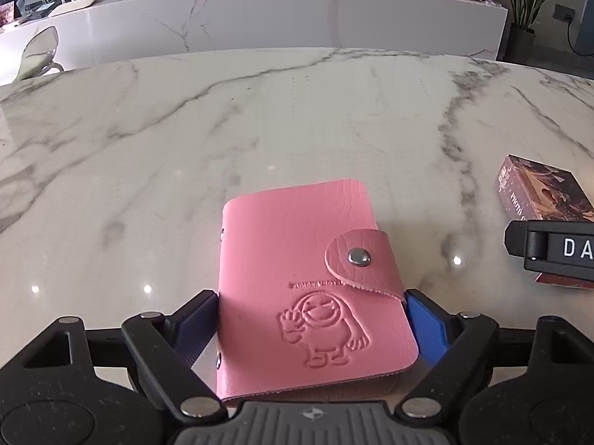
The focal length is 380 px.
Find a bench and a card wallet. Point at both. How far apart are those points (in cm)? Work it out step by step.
Bench: at (259, 113), depth ~ 28.4 cm
Card wallet: at (310, 289), depth ~ 13.4 cm
Offset in the image plane ~ 11.1 cm
Depth offset = 28.4 - 13.4 = 15.0 cm
Straight-line distance = sqrt(offset in the image plane**2 + depth offset**2) = sqrt(11.1**2 + 15.0**2) = 18.7 cm
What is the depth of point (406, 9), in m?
1.261
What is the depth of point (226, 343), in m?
0.123
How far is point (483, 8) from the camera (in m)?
1.268
